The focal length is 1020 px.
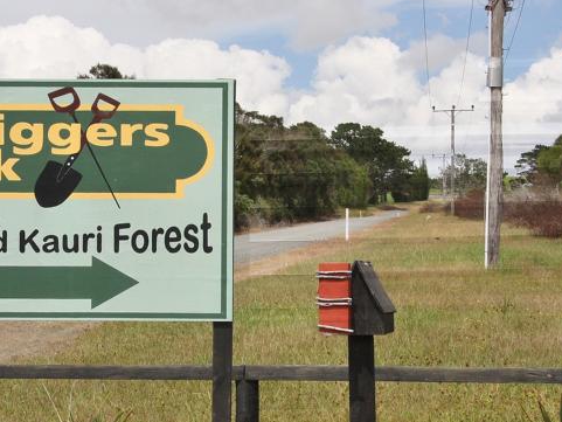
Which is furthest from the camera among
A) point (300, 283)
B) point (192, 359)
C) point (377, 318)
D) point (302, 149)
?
point (302, 149)

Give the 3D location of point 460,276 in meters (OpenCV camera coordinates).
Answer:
(3.69, 1.34, 21.20)

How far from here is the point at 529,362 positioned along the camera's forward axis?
34.6 feet

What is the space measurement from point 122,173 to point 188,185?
15.1 inches

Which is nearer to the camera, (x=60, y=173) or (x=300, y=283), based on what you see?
(x=60, y=173)

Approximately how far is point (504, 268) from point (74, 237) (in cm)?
1773

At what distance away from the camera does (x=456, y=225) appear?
24.8 meters

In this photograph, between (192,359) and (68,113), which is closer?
(68,113)

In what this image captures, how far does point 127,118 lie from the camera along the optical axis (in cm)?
576

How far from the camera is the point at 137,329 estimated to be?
1368cm

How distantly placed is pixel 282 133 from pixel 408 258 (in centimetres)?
420

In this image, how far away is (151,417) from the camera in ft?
25.7

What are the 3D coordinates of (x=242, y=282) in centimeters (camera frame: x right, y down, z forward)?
(-77, 142, 2048)

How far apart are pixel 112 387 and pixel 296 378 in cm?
354

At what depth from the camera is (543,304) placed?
15.9 meters

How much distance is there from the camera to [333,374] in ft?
19.9

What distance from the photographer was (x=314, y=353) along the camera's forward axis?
11.1 metres

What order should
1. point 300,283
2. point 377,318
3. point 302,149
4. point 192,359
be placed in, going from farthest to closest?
point 302,149, point 300,283, point 192,359, point 377,318

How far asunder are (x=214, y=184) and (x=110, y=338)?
7515mm

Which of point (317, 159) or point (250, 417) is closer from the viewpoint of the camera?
point (250, 417)

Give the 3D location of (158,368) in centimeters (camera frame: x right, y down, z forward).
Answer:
(-73, 93, 611)

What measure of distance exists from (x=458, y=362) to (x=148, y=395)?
3401 millimetres

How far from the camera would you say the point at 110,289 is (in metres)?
5.74
